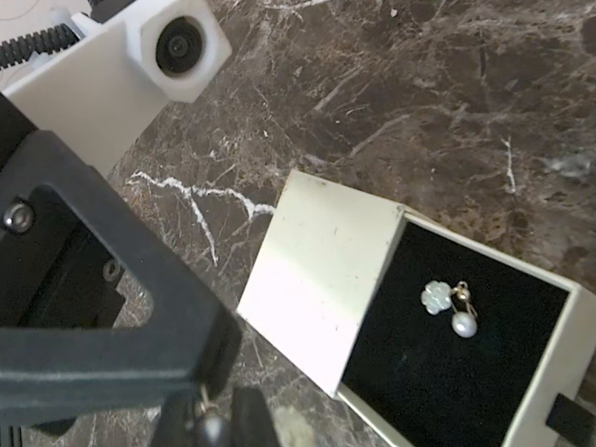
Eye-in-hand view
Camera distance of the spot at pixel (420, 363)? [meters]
0.216 m

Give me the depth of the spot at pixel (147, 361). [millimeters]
102 mm

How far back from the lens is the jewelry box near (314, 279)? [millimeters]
244 mm

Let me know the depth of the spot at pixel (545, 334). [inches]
7.3 in

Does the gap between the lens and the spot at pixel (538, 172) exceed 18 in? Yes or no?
no

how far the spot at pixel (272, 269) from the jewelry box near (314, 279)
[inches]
1.2 in

